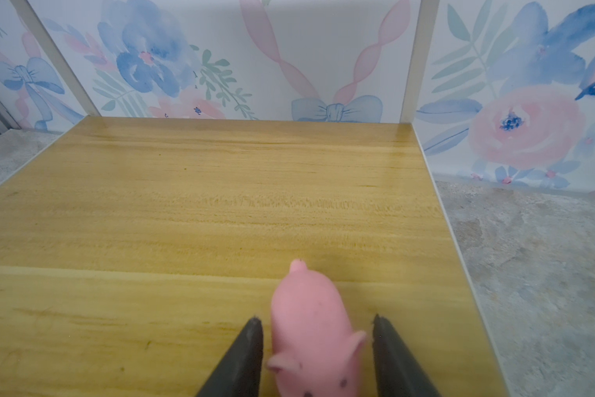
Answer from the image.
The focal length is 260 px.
gap fingertips the pink pig at (x=311, y=334) = 1 centimetre
